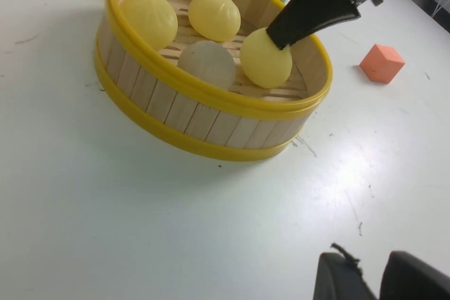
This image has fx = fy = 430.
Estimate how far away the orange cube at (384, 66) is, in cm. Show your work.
Actual size ≈ 4.7 cm
Endpoints: (368, 53), (395, 75)
Apparent size = √((395 − 368)² + (75 − 53)²) = 35 px
Distance = focal length × actual size ÷ apparent size = 430 × 4.7 ÷ 35 = 57.7 cm
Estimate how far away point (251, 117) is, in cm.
34.6
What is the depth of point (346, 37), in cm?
65.8
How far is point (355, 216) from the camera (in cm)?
39.8
